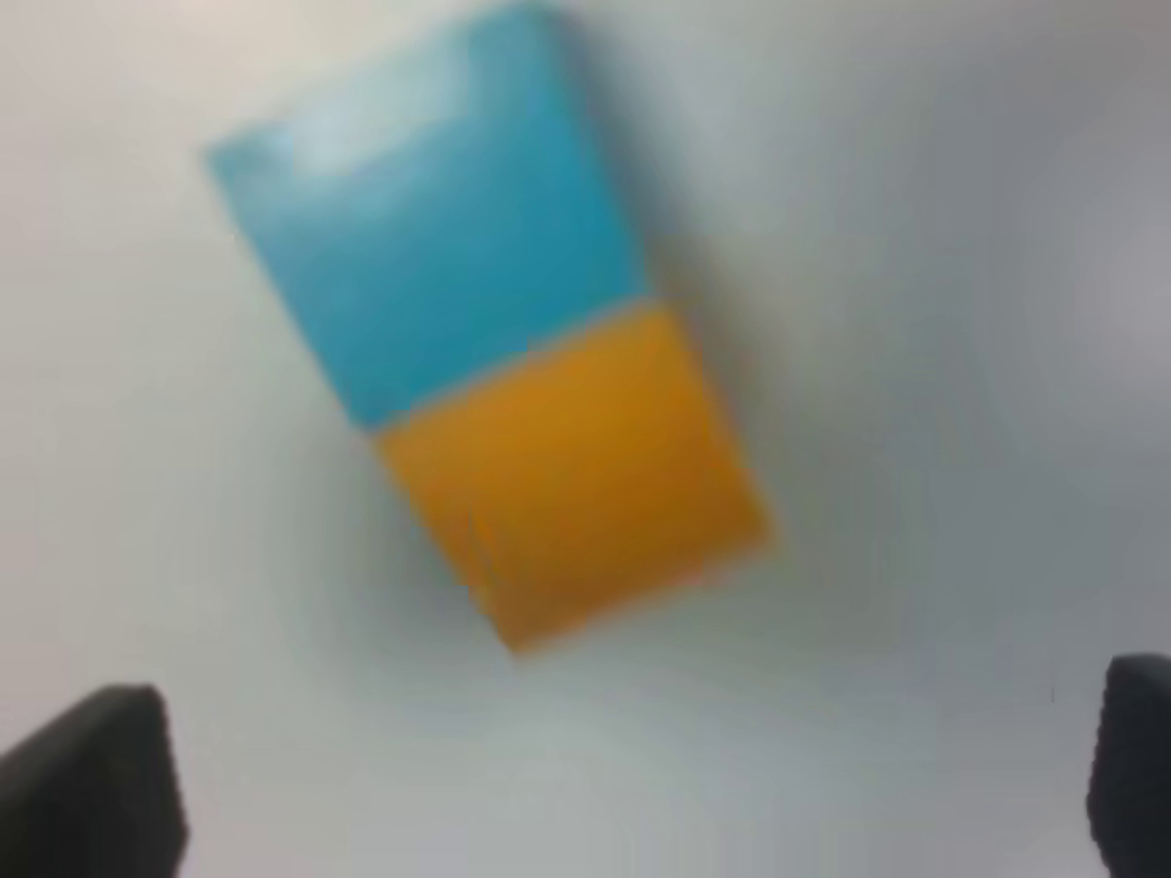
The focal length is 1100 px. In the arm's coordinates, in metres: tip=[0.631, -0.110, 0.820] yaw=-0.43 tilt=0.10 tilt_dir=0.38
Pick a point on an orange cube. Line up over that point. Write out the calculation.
Orange cube: pixel (568, 478)
Spot straight below the gripper: (600, 607)
Error right in the picture: about -0.004 m
Error up in the picture: about 0.019 m
Picture right, in the arm's axes = (cos(yaw), sin(yaw)) = (cos(-0.43), sin(-0.43)) = (0.909, -0.417)
Picture up, in the arm's axes = (-sin(yaw), cos(yaw)) = (0.417, 0.909)
Move = error right * picture right + error up * picture up = -0.004 * (0.909, -0.417) + 0.019 * (0.417, 0.909) = (0.004, 0.019) m
Goal = tip + move = (0.631, -0.110) + (0.004, 0.019) = (0.635, -0.091) m
Distance to move = sqrt(0.004^2 + 0.019^2) = 0.019 m
Lined up to begin with (within 0.02 m)? 0.019 < 0.02, so yes
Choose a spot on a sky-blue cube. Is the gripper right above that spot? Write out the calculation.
Sky-blue cube: pixel (440, 238)
Spot straight below the gripper: (600, 607)
Error right in the picture: about -0.018 m
Error up in the picture: about 0.050 m
Picture right, in the arm's axes = (cos(yaw), sin(yaw)) = (cos(-0.43), sin(-0.43)) = (0.909, -0.417)
Picture up, in the arm's axes = (-sin(yaw), cos(yaw)) = (0.417, 0.909)
Move = error right * picture right + error up * picture up = -0.018 * (0.909, -0.417) + 0.050 * (0.417, 0.909) = (0.004, 0.053) m
Goal = tip + move = (0.631, -0.110) + (0.004, 0.053) = (0.635, -0.057) m
Distance to move = sqrt(0.004^2 + 0.053^2) = 0.053 m
Lined up (within 0.02 m)? 0.053 >= 0.02, so no
